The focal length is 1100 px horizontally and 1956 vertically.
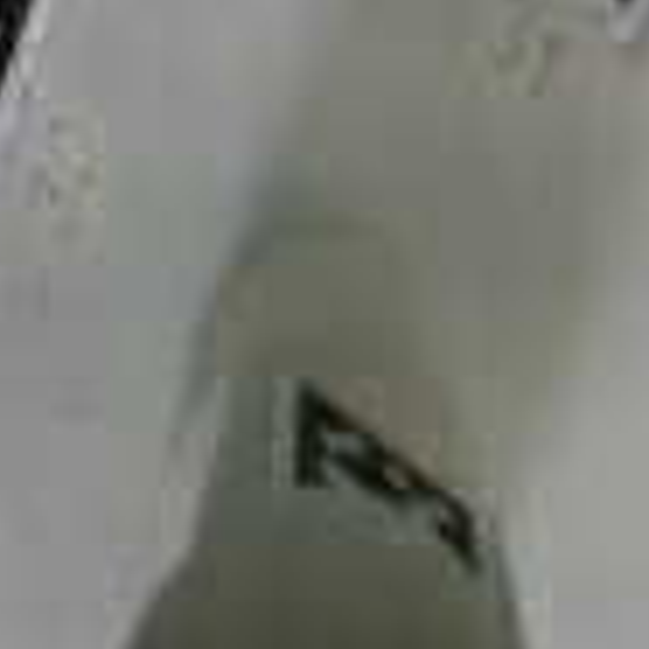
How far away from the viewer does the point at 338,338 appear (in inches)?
5.19

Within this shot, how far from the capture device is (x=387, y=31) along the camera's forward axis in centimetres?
14.2

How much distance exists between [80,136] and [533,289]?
0.06 m

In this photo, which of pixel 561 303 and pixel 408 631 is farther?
pixel 561 303

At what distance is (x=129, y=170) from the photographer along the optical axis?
145 millimetres

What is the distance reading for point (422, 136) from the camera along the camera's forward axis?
0.14m

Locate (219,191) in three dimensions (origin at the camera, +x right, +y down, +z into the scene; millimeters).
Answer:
(-14, -10, 145)

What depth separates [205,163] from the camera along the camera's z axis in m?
0.14

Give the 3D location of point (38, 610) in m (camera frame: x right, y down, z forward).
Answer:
(-0.040, 0.022, 0.155)

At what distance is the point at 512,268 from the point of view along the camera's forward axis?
147 mm

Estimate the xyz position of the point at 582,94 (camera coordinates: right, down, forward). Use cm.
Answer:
(3.4, -1.7, 14.3)

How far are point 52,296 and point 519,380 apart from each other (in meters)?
0.06

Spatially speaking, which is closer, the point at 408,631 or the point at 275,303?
the point at 408,631

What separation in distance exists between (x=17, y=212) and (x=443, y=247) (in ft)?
0.18

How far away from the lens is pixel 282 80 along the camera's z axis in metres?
0.14

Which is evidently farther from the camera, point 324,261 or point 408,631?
point 324,261

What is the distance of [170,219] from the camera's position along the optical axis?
14.6 centimetres

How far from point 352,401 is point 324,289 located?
0.02 m

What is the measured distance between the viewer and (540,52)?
5.58 inches
